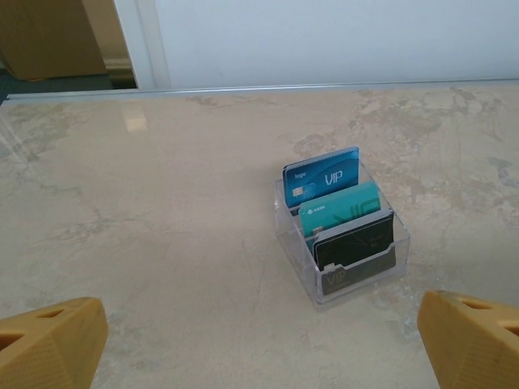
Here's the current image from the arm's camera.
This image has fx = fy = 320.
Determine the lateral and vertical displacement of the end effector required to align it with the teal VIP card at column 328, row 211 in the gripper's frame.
Right: 6.9 centimeters / down: 8.0 centimeters.
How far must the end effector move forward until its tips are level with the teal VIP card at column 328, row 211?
Approximately 20.1 centimeters.
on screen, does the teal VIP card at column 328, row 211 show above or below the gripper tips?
Above.
